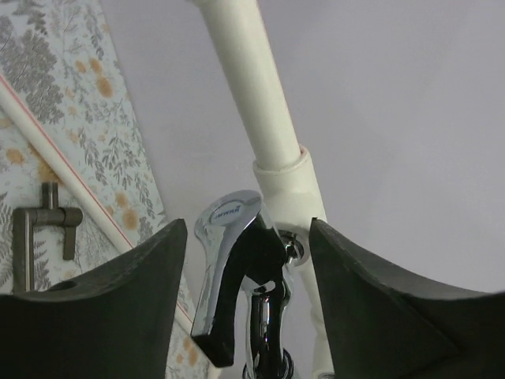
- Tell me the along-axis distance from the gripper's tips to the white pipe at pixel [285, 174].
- ~3.0 cm
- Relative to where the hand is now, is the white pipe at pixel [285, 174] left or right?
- right
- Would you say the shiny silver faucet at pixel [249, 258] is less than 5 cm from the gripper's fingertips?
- yes
